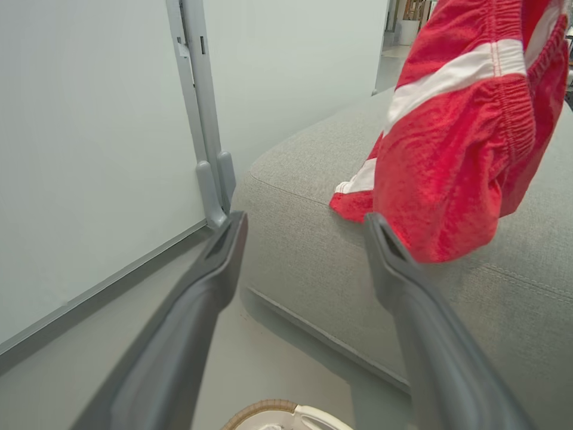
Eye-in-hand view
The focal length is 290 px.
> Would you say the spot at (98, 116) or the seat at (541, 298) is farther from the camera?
It would be the spot at (98, 116).
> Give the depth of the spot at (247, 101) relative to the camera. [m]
About 0.746 m from the camera.
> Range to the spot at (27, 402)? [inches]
Approximately 17.8 in.
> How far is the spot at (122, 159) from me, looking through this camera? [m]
Roughly 0.542 m from the viewpoint.
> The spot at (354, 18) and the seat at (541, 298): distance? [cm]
About 103.1 cm apart.
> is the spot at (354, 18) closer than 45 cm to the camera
Nope.
